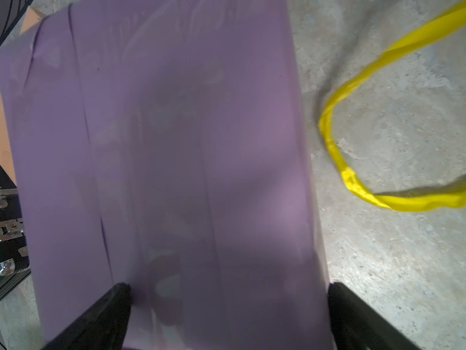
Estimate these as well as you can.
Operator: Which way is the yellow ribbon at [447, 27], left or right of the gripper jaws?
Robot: It's right for the yellow ribbon at [447, 27].
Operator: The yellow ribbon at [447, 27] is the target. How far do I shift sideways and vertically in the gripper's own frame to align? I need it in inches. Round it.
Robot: It's 7 inches to the right and 5 inches up.
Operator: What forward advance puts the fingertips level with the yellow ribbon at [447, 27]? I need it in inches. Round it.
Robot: Estimated 5 inches.
